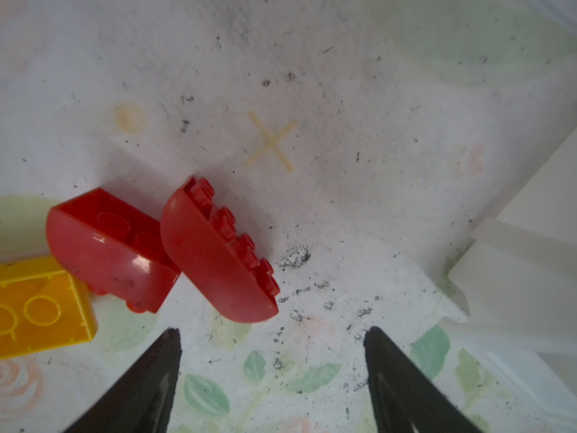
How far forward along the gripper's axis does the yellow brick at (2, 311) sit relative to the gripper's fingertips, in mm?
8 millimetres
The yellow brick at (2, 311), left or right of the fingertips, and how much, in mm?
108 millimetres to the left
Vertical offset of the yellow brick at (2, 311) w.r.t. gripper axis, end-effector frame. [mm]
7 millimetres up
